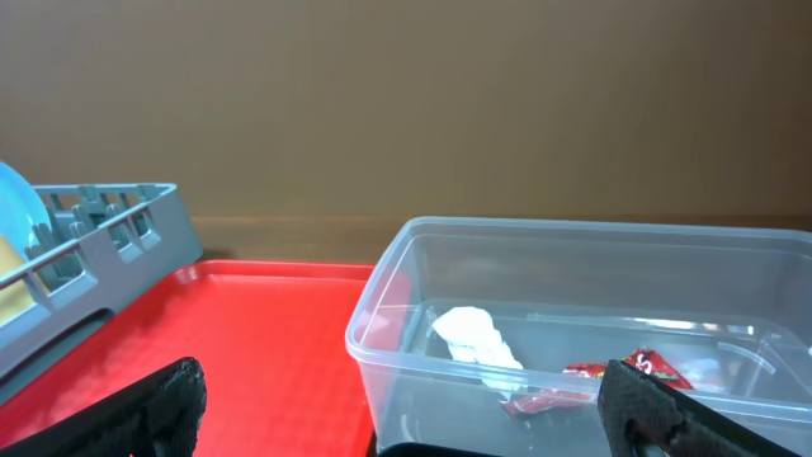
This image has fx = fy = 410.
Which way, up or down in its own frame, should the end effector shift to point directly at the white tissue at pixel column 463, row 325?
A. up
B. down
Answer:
B
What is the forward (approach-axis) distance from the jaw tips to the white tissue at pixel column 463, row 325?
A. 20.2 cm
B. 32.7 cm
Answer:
A
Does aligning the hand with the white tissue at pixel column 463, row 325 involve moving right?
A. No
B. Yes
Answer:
B
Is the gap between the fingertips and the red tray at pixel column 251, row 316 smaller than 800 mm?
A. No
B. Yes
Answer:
B
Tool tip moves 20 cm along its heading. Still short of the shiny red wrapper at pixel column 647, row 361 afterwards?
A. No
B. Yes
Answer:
A
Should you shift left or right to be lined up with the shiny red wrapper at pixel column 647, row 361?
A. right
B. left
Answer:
A
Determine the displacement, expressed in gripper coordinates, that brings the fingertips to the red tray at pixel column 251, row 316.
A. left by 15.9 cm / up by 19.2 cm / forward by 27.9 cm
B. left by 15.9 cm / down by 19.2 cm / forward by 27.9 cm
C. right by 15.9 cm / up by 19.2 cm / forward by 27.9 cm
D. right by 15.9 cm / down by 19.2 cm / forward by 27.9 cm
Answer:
B
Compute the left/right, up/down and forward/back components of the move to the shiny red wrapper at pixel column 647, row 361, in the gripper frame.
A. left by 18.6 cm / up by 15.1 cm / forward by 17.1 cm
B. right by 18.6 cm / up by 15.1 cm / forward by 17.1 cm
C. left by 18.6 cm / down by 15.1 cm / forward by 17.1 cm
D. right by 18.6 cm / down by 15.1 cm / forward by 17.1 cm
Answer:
D
